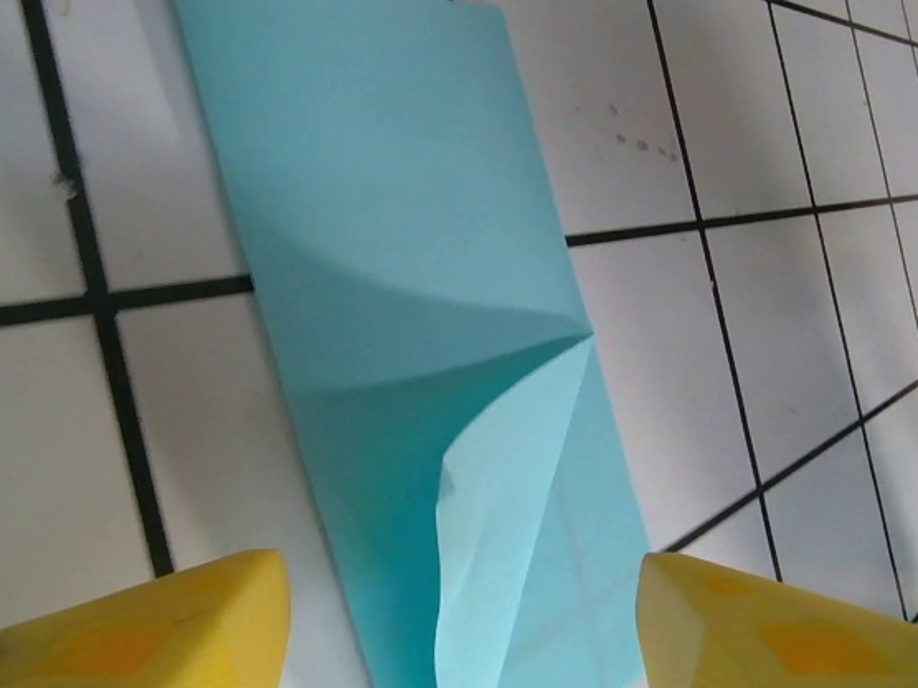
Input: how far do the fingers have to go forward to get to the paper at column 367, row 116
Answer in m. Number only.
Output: 0.094
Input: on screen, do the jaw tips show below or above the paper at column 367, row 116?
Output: below
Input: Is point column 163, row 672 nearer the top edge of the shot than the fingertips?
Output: no
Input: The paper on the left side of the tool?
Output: yes
